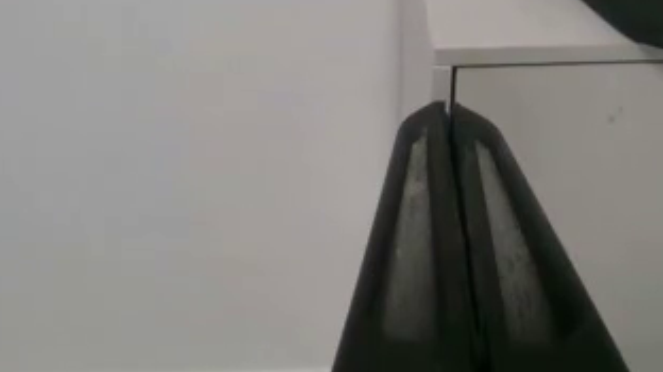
(1) Guess how far pixel <158, 75> is from the lens. Answer in centimeters.
Solution: Seen from the camera, pixel <158, 75> lies at a depth of 55.6 cm.
(2) Are the camera and pixel <47, 156> separated by more than 36 cm?
Solution: Yes.
(3) What distance separates pixel <281, 3> from the camera in centimeters?
Solution: The distance from the camera to pixel <281, 3> is 51.5 cm.
(4) What's the range from the camera to pixel <657, 292> in centimeters?
Solution: From the look of it, pixel <657, 292> is 36.8 cm from the camera.
